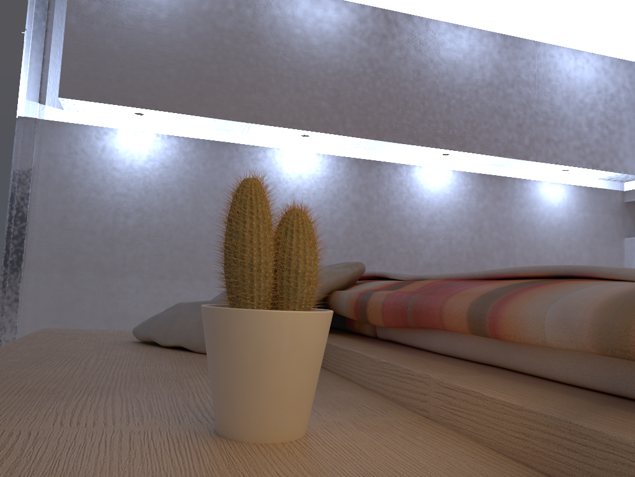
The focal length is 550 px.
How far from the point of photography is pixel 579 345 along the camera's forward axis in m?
0.58

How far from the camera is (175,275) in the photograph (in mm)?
3118

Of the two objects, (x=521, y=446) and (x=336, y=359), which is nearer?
(x=521, y=446)

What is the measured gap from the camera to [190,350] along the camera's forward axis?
1285mm

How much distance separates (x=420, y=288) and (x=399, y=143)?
2.42 m

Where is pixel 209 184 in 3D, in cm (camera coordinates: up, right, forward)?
(31, -63, 321)

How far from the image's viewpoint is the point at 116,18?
115 inches

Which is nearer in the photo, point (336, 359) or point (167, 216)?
point (336, 359)

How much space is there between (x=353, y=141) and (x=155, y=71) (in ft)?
3.93

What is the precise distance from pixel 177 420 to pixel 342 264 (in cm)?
82

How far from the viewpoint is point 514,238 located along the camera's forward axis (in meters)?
3.81

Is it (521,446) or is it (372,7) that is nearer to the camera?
(521,446)

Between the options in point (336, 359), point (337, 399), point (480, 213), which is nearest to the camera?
point (337, 399)

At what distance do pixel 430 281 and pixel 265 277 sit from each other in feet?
1.96

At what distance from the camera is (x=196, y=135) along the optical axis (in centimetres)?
321

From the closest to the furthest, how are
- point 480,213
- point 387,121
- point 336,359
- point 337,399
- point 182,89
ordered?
1. point 337,399
2. point 336,359
3. point 182,89
4. point 387,121
5. point 480,213

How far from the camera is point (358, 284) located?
4.55 feet

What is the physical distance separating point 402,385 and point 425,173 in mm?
3009

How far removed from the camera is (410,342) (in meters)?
1.03

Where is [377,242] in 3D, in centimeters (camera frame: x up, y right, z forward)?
(-3, 38, 350)

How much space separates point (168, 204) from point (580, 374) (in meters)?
2.78

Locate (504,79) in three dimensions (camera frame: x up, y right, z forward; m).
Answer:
(1.05, 1.23, 3.62)

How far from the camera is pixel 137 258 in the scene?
3.06 metres
